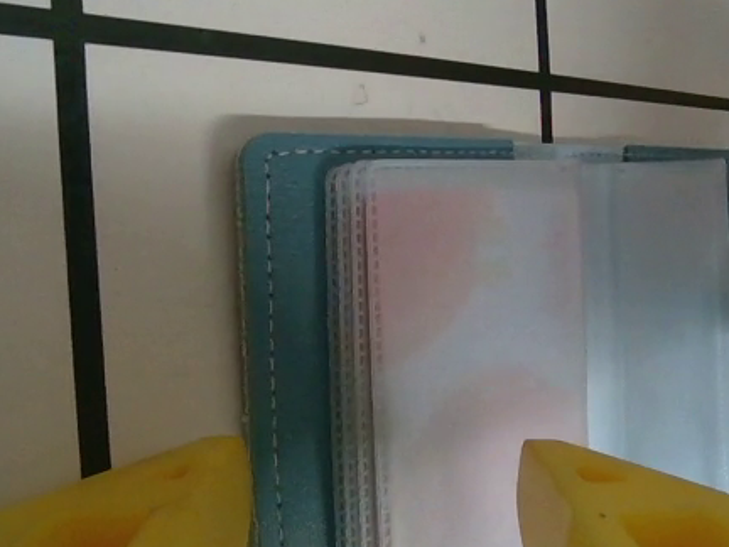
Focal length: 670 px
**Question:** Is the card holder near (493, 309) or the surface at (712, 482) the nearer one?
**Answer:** The card holder near (493, 309)

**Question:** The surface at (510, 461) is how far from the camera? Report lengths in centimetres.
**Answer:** 12.4 cm

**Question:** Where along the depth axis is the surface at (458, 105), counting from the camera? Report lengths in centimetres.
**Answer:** 12.9 cm

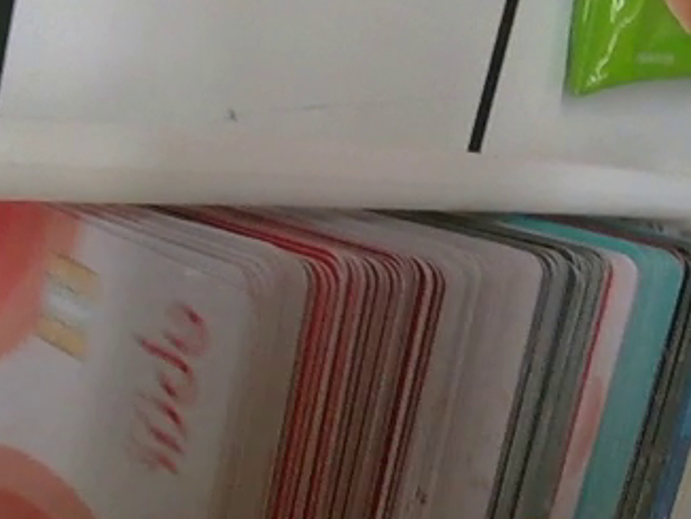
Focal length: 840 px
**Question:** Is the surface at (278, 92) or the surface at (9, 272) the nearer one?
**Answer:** The surface at (9, 272)

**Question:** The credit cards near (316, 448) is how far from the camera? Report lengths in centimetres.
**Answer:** 9.5 cm

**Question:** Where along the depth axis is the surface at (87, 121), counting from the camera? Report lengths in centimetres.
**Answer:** 12.7 cm

